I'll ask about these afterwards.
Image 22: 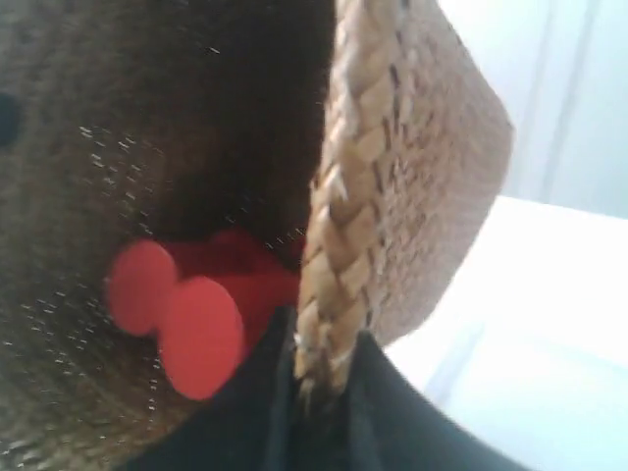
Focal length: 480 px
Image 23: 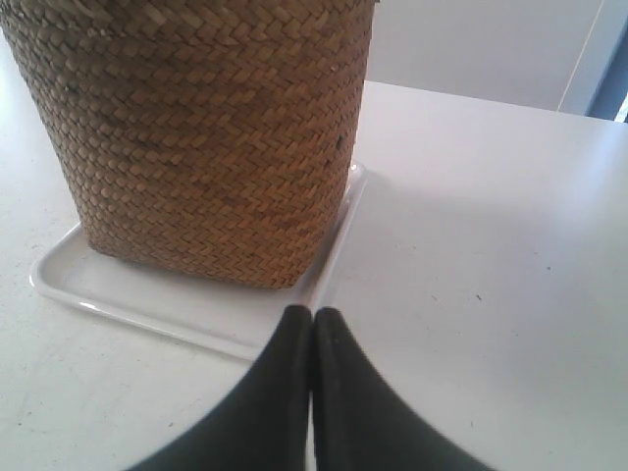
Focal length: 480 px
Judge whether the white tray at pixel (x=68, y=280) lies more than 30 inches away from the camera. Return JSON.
{"value": false}
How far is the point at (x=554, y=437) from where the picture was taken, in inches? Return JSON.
{"value_in": 11.0}
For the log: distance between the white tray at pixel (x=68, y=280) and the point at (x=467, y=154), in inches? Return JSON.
{"value_in": 16.8}
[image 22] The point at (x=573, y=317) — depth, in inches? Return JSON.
{"value_in": 20.1}
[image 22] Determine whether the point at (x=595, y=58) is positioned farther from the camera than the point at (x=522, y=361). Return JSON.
{"value": true}
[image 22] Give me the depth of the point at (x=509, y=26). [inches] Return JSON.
{"value_in": 28.5}
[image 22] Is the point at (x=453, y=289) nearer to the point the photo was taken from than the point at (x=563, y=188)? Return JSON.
{"value": true}
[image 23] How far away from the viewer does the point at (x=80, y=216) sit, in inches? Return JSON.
{"value_in": 13.7}
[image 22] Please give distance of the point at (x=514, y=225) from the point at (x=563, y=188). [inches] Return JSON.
{"value_in": 6.3}
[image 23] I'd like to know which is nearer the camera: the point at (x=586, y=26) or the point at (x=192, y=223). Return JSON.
{"value": "point at (x=192, y=223)"}
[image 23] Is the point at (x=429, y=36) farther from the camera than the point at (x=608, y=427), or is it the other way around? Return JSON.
{"value": "point at (x=429, y=36)"}
